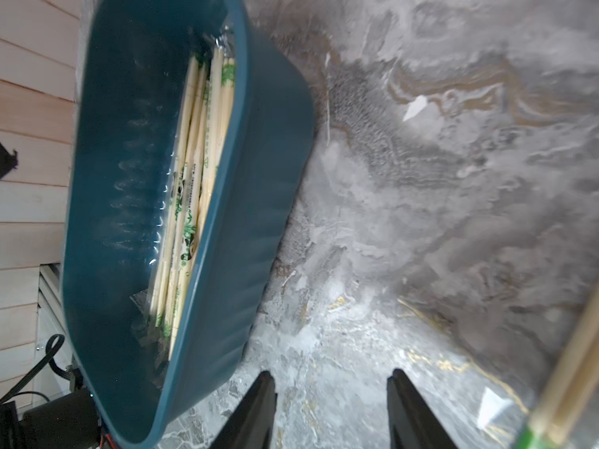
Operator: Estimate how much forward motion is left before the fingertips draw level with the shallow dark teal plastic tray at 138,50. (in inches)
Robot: 5.8 in.
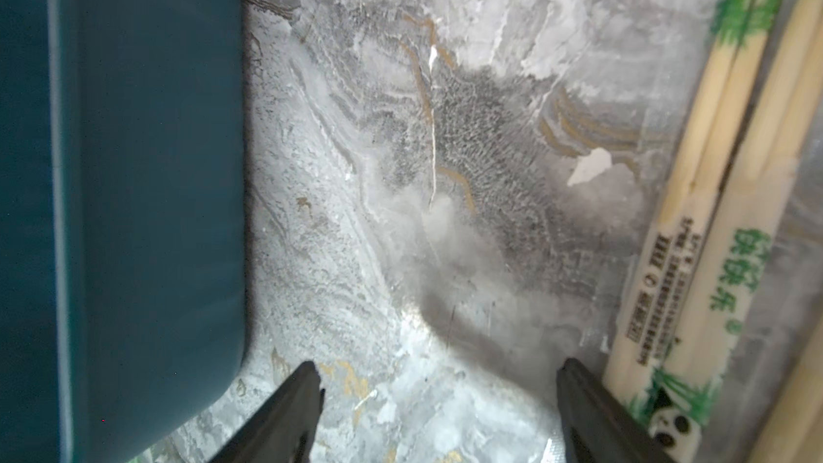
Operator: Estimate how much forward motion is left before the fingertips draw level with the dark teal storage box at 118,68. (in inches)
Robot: 1.7 in.
